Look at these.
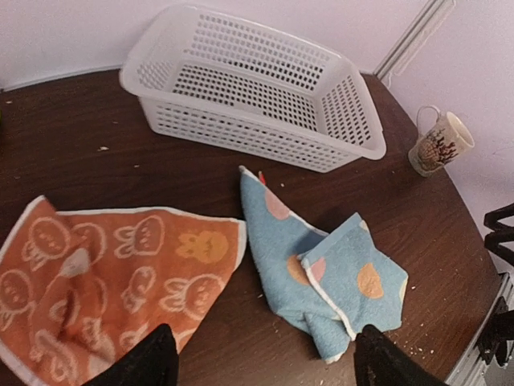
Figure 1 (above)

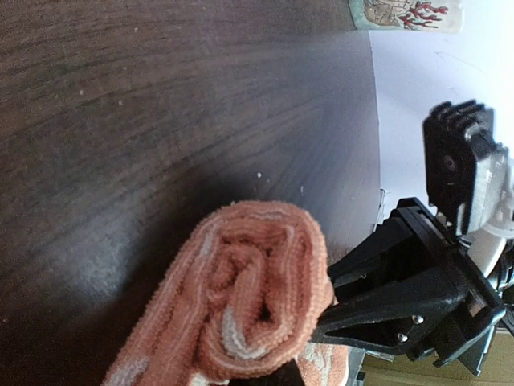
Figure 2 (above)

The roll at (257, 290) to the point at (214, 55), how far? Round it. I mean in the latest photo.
8 cm.
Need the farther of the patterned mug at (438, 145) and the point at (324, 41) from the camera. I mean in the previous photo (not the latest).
The point at (324, 41).
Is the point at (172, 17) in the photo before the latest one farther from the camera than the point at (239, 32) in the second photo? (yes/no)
Yes.
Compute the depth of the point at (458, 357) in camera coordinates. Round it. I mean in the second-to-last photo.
34 cm.
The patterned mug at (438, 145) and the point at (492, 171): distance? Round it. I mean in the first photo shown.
26 cm.
